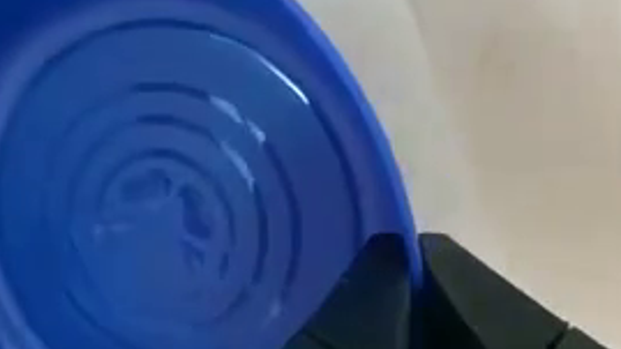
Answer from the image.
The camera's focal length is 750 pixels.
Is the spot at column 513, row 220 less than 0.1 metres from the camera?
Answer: No.
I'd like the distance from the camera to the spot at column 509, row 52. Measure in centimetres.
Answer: 17.1 centimetres.
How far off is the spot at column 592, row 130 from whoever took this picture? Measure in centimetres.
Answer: 16.7 centimetres.
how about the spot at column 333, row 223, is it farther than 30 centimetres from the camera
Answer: No.
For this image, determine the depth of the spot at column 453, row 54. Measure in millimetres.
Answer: 175 millimetres.
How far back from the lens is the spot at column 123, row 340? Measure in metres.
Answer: 0.157 metres.
